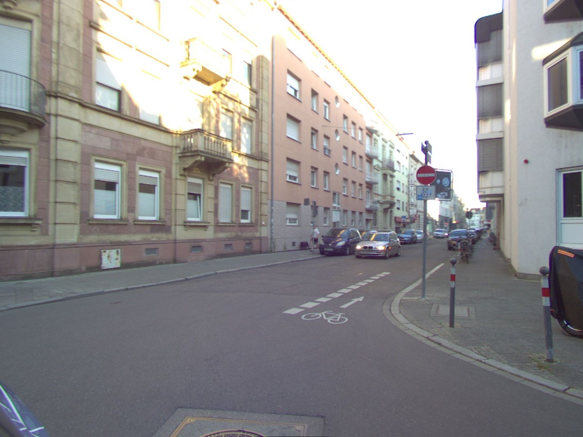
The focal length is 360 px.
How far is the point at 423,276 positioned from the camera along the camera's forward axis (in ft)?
42.2

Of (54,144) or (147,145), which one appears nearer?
(54,144)

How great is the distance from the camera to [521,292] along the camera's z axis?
8446mm

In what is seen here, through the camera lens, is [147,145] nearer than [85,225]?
No

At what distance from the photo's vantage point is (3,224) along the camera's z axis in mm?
9685

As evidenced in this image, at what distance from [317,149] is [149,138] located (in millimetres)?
15192

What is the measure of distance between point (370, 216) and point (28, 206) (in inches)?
1258

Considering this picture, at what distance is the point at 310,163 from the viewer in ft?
84.2

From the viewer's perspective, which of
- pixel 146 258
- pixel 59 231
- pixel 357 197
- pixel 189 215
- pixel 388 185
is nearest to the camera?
pixel 59 231

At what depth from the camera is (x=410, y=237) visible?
128 feet

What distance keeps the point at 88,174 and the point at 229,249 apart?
749cm

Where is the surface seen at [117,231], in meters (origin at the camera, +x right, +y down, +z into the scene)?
(-5.91, 0.44, 12.43)

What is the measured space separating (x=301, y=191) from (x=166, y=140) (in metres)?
11.5

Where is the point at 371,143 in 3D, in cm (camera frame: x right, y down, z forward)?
(869, -788, 3927)

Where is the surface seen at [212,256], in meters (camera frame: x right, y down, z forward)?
(-3.51, 1.64, 16.27)

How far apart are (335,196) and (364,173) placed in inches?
291

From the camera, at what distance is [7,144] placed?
976 cm

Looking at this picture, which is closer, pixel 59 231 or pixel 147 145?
pixel 59 231

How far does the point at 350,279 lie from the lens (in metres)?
11.4

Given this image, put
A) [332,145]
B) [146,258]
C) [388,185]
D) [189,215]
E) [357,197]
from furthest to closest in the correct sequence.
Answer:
1. [388,185]
2. [357,197]
3. [332,145]
4. [189,215]
5. [146,258]

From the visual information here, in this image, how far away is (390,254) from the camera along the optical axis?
19.3 meters

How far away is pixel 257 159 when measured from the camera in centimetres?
1972

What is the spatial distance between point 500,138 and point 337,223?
1399 centimetres
